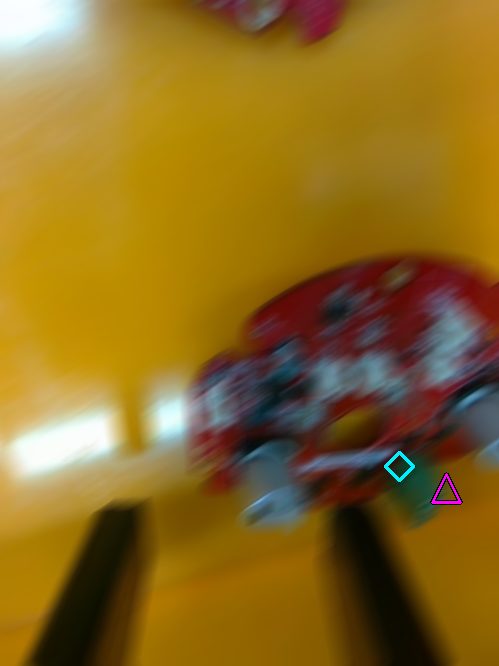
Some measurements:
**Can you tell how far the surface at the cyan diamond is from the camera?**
12.5 centimetres

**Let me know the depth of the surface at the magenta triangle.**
14.3 centimetres

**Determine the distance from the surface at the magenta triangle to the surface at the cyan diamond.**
3.3 centimetres

